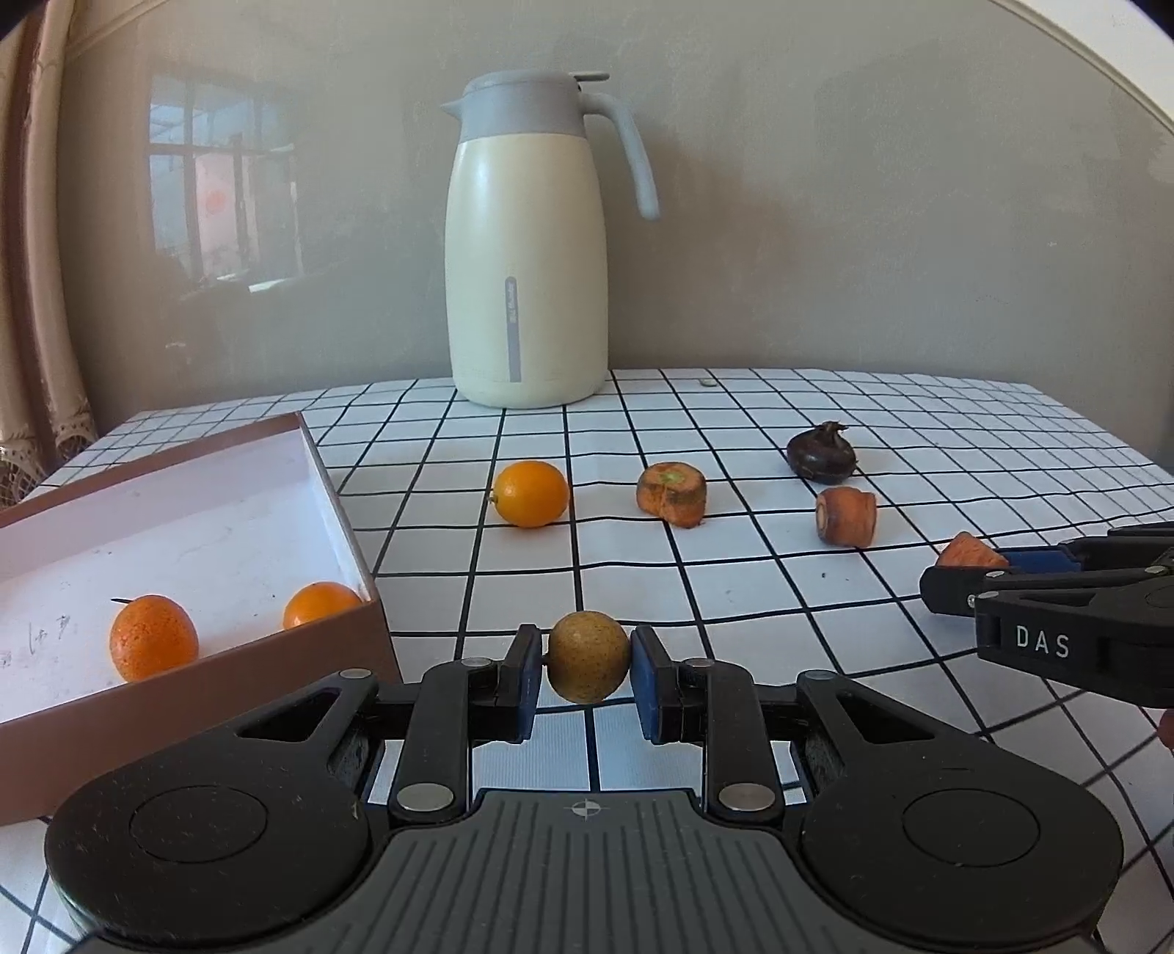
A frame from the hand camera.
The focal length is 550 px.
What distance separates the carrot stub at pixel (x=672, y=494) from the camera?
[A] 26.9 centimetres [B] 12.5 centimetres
A
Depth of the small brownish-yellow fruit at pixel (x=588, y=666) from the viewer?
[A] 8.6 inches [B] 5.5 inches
B
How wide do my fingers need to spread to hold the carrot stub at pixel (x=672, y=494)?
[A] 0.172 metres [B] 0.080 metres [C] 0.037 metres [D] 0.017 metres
C
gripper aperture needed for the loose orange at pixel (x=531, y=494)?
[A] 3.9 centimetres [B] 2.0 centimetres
A
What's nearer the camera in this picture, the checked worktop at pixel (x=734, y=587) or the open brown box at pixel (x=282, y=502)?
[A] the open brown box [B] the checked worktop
B
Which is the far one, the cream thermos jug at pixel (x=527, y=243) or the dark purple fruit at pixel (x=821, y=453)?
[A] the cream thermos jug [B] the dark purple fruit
A
